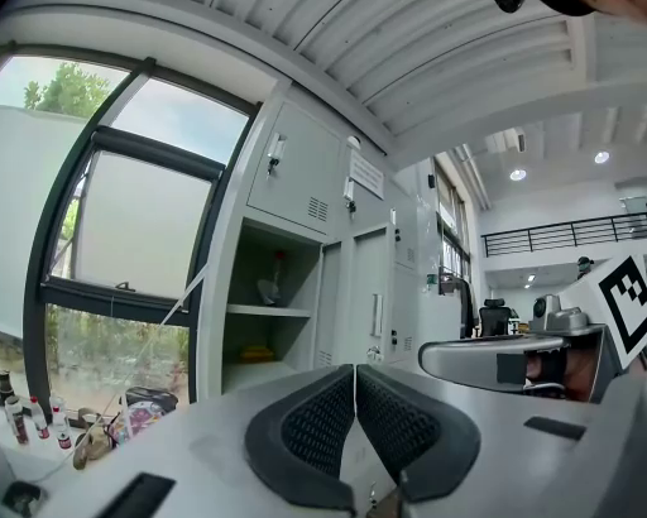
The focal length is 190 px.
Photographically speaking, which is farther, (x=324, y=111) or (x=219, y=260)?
(x=324, y=111)

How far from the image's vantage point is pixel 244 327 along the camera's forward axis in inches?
29.69

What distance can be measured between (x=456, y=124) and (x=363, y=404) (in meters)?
1.962

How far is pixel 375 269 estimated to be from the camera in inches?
15.89

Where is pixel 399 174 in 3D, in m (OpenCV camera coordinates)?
(0.847, -0.974, 1.979)

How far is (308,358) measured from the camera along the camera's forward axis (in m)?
0.537

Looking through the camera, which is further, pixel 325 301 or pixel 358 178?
pixel 358 178

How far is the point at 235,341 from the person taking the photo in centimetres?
72.2

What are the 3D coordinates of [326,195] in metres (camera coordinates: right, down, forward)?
(0.008, -0.212, 0.622)

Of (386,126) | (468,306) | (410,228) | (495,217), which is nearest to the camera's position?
(410,228)

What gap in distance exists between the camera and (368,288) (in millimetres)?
409

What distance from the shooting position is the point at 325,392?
0.074 meters

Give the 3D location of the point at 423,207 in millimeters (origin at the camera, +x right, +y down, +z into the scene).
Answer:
(651, -347, 1132)

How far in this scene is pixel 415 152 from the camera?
64.24 inches

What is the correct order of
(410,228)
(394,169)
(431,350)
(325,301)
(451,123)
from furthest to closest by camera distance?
(394,169) → (451,123) → (410,228) → (325,301) → (431,350)

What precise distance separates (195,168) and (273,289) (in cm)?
89.6

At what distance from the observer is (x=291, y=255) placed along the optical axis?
0.774 meters

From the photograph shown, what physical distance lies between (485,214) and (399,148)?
6368 millimetres

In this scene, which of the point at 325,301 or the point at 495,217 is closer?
the point at 325,301

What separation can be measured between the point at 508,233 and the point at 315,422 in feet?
25.639

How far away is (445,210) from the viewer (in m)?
3.989

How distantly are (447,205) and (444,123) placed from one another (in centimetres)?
371.0

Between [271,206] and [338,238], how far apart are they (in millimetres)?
237
